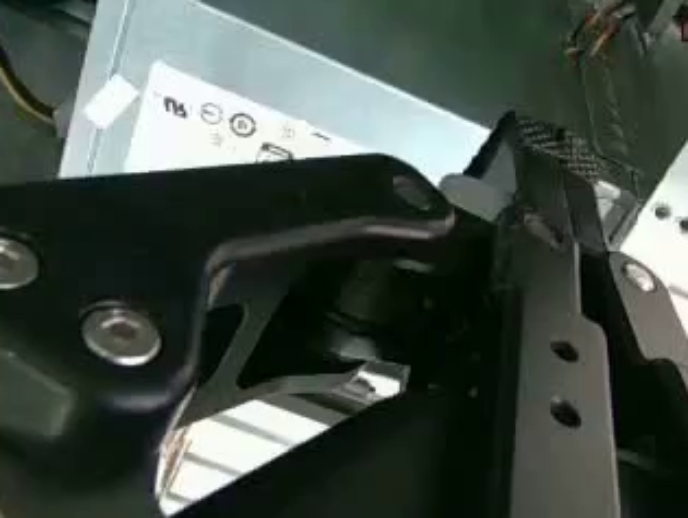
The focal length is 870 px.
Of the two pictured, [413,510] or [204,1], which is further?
[204,1]

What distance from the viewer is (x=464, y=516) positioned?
7.7 cm

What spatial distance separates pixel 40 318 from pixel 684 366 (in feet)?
0.227

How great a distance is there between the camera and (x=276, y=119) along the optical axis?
0.221 meters

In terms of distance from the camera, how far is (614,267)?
0.400 feet

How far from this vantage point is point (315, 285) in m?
0.109

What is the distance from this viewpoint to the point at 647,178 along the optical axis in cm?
20.7

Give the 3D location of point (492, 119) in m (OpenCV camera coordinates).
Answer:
(0.038, -0.036, 0.218)

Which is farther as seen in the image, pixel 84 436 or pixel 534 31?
pixel 534 31

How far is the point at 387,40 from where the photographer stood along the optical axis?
0.231m

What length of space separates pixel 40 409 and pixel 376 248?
0.048 meters

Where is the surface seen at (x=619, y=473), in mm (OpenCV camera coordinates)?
(29, 23, 89)

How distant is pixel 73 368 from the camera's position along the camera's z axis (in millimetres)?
71

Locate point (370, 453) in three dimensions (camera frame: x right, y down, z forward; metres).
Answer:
(0.003, 0.018, 0.081)

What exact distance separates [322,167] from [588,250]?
0.138 ft

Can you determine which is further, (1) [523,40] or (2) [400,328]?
(1) [523,40]

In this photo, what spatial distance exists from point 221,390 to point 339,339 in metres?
0.017

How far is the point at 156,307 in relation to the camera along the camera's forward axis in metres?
0.080

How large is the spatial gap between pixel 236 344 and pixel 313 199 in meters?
0.019

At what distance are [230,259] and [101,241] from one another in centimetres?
1.3

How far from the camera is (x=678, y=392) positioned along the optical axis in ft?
0.309

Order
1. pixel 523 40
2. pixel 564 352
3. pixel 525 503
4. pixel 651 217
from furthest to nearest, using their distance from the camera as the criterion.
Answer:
pixel 523 40 → pixel 651 217 → pixel 564 352 → pixel 525 503

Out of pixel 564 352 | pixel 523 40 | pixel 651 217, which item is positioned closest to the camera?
pixel 564 352
